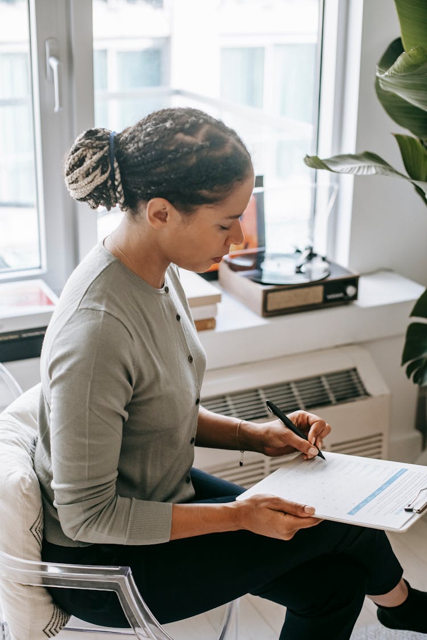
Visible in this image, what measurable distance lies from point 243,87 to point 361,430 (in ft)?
3.45

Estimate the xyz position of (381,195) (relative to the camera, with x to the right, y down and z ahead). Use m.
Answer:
(0.50, -0.37, 2.29)

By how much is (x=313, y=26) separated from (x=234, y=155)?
4.21 ft

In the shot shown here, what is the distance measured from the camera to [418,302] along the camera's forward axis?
1925 mm

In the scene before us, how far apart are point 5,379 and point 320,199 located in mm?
1252

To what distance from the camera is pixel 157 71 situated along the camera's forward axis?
6.95ft

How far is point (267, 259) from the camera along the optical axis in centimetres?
220

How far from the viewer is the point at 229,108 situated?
2266 mm

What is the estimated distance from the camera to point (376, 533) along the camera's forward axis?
4.45 ft

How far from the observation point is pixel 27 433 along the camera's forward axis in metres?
1.31

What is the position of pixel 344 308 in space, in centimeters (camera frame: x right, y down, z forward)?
(36, -3, 214)

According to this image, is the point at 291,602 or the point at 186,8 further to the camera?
the point at 186,8

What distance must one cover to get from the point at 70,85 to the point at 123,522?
46.8 inches

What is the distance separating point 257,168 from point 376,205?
1.23ft

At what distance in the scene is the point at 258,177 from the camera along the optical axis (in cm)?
207

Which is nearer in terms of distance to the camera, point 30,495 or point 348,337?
point 30,495

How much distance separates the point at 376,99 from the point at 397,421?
983 mm

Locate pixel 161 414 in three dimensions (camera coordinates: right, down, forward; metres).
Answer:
(-0.08, 0.15, 1.20)

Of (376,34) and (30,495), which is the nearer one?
(30,495)

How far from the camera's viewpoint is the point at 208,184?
1.12 m

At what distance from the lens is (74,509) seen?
1105 mm
